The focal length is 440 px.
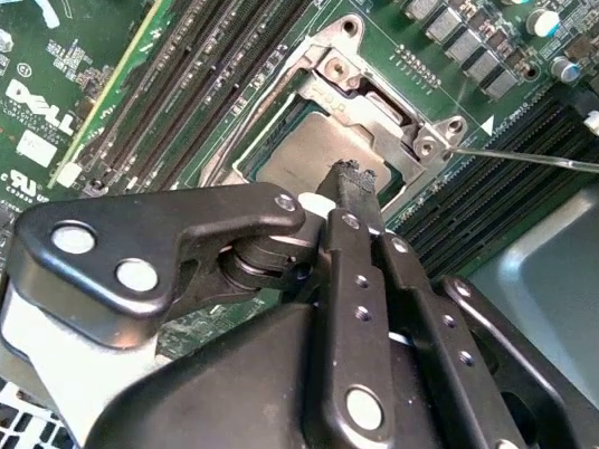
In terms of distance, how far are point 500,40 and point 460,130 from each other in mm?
34

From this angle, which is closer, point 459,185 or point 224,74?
point 224,74

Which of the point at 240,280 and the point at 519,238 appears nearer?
the point at 240,280

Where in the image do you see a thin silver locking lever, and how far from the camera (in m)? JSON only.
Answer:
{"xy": [549, 161], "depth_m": 0.129}

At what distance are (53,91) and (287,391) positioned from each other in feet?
0.509

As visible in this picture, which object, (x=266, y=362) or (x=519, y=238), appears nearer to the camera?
(x=266, y=362)

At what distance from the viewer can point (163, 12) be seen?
5.13 inches

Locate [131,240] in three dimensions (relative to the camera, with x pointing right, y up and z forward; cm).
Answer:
(-2.9, -0.3, 7.6)

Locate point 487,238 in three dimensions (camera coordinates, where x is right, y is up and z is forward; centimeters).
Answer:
(8.4, -0.6, 19.4)

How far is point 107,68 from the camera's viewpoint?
6.39 inches

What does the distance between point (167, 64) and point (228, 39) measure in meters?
0.024

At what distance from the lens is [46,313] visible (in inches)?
2.76

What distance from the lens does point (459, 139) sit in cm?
17.3

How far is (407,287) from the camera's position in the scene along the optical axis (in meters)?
0.103

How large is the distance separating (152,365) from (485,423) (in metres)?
0.054

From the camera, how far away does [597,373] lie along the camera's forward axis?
5.69 inches

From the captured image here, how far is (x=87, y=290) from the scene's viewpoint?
0.065 meters

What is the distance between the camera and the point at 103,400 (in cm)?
6.2

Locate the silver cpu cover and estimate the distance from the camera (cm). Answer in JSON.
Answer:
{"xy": [342, 107], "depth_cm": 15.9}
